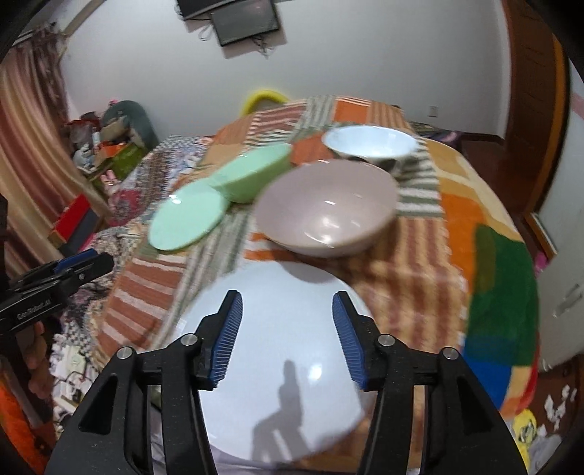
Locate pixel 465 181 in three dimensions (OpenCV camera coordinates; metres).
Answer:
(0.283, -0.097, 0.262)

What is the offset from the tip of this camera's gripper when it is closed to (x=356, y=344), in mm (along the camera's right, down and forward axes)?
(26, 3, -51)

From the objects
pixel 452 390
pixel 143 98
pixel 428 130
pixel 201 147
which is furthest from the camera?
pixel 143 98

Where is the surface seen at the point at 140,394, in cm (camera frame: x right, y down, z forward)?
(-4.8, 5.0, 5.1)

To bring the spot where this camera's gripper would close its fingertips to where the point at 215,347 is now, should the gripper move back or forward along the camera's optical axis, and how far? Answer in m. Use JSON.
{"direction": "back", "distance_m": 0.056}

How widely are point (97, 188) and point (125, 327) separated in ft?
5.48

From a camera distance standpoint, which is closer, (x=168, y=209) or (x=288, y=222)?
(x=288, y=222)

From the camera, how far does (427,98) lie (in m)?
1.19

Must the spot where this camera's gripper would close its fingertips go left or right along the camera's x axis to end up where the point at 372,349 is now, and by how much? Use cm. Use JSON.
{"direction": "right", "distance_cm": 3.1}

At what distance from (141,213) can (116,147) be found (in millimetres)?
912

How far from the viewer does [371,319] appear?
3.51 inches

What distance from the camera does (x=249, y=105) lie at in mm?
1338

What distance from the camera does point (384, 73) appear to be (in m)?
1.11

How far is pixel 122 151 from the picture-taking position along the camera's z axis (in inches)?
47.06

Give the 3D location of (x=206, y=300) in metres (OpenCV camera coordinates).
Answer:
(-0.087, 0.063, 0.233)

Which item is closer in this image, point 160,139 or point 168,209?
point 168,209

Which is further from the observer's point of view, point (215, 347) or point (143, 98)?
point (143, 98)

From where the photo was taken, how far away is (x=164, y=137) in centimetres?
150.0

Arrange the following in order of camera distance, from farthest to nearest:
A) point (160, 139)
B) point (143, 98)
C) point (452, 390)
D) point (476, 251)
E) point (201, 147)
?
point (160, 139)
point (143, 98)
point (201, 147)
point (476, 251)
point (452, 390)

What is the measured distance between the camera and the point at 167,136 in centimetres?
150.1

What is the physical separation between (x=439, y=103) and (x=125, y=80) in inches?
96.51

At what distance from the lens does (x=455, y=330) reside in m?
0.15

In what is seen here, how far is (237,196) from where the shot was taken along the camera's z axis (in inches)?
12.48

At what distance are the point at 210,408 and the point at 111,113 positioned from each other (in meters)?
2.02

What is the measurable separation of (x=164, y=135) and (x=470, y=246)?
6.460 ft

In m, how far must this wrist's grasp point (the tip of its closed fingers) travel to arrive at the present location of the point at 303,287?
0.09

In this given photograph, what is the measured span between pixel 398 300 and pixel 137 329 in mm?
349
